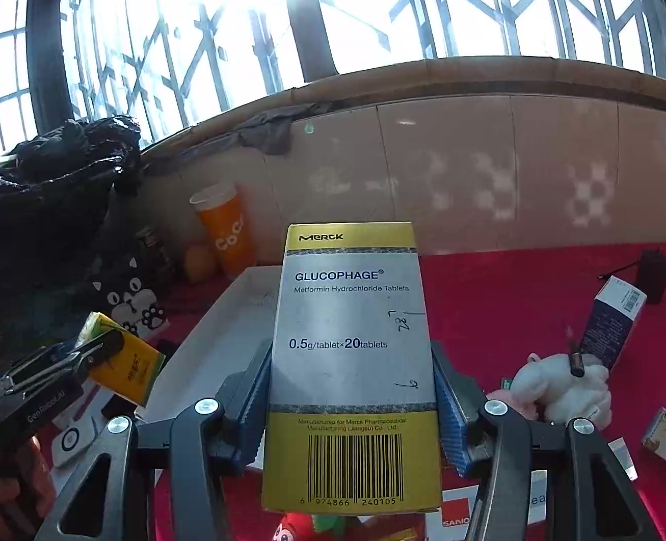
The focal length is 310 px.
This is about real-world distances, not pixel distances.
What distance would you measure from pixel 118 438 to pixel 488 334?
0.359 meters

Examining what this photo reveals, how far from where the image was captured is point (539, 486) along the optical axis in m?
0.149

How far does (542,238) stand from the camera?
43.3 cm

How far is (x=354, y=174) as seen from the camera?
471mm

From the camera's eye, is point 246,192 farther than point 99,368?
Yes

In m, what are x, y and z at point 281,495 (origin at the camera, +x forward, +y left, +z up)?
(0.073, 0.016, -0.065)

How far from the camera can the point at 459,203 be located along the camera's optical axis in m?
0.449

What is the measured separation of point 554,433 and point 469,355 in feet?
0.884

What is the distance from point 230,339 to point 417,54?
599mm

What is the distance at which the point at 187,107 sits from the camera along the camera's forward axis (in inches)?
26.41

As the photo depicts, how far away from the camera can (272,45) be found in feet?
1.818

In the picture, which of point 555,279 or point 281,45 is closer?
point 555,279

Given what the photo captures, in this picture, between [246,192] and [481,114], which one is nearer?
[481,114]

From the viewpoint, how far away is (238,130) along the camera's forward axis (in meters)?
0.481

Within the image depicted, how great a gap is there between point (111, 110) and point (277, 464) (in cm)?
111.1

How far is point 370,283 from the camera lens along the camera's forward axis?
117mm

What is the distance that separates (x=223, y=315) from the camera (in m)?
0.450

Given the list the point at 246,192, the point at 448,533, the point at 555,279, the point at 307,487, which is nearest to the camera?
the point at 307,487

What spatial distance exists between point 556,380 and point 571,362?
0.021 m

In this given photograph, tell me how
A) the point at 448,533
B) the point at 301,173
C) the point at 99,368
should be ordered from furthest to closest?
the point at 301,173
the point at 99,368
the point at 448,533

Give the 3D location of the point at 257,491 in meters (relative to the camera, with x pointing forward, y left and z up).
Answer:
(0.228, 0.071, -0.200)

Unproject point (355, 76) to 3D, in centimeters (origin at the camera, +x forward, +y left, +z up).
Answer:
(41.3, -3.1, 29.6)

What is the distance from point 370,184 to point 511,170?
0.728 ft
